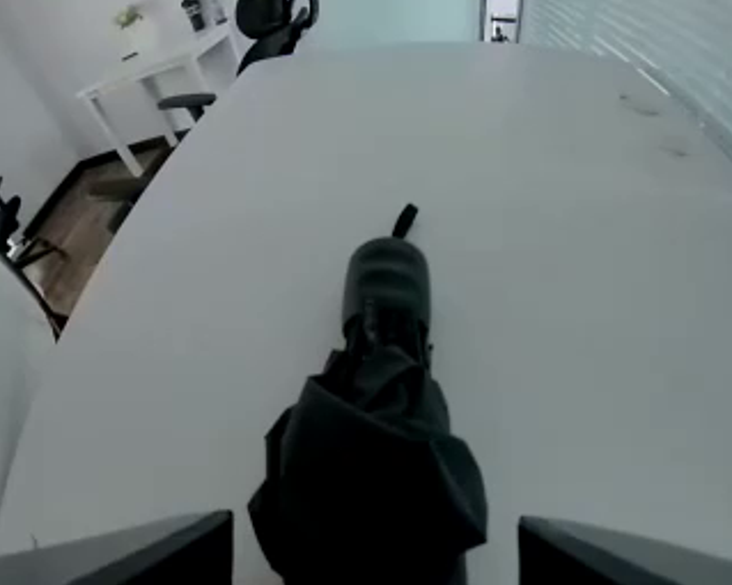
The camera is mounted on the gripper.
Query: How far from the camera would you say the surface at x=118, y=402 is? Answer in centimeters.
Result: 18.1
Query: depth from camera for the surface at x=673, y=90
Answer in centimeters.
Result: 36.9
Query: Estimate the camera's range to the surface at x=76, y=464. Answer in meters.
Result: 0.160
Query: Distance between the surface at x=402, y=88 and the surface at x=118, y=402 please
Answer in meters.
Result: 0.393
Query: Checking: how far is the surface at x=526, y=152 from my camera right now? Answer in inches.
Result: 10.7
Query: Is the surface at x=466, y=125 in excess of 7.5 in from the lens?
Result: Yes
